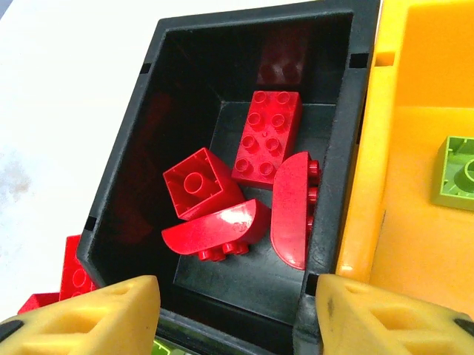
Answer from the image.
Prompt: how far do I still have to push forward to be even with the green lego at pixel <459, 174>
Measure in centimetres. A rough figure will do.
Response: About 6 cm.

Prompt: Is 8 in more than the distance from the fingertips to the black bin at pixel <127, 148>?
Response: Yes.

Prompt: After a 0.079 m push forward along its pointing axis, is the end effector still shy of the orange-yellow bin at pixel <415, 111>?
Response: Yes.

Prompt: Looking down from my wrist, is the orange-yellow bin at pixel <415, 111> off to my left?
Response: No.

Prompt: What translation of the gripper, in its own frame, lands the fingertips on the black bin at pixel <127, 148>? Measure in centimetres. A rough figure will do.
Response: Left 6 cm, up 2 cm, forward 8 cm.

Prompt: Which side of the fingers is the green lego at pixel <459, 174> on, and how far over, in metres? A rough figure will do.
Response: Right 0.11 m.

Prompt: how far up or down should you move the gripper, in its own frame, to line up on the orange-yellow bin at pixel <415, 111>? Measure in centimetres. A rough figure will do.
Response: Up 3 cm.

